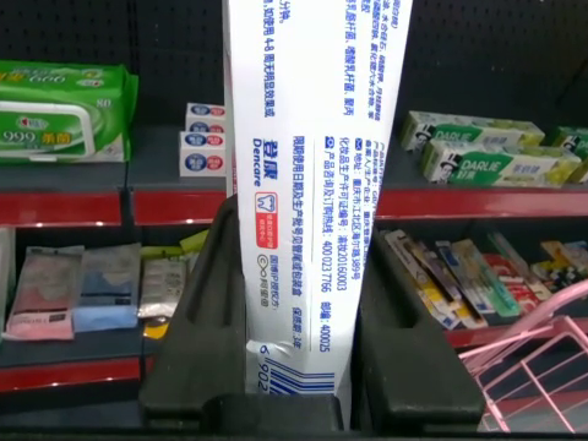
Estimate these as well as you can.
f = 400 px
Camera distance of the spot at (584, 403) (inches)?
53.8 inches.

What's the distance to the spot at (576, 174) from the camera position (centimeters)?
66.7 centimeters.

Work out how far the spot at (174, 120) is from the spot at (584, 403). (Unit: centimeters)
151.4 centimeters.

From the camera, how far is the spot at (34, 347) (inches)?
28.1 inches.

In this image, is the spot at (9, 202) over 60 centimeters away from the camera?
No.

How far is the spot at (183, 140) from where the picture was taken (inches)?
19.0 inches.

